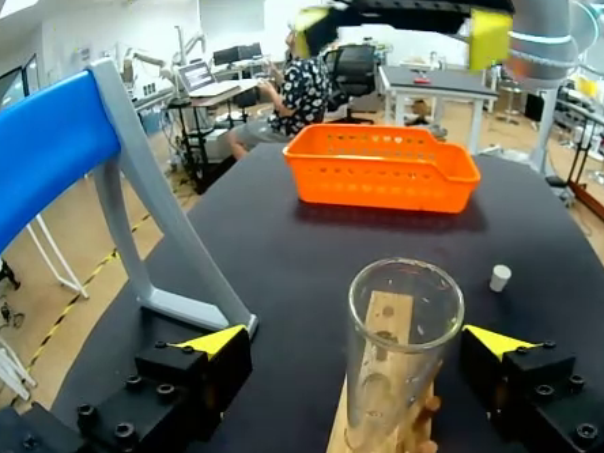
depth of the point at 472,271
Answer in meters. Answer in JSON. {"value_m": 0.303}
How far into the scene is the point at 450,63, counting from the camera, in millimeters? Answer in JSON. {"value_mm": 3901}
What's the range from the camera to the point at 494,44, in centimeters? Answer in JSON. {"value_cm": 9.3}
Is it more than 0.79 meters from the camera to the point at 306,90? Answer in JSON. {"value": true}
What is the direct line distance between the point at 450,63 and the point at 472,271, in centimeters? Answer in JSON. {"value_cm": 513.9}
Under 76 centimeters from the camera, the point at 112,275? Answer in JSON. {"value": false}
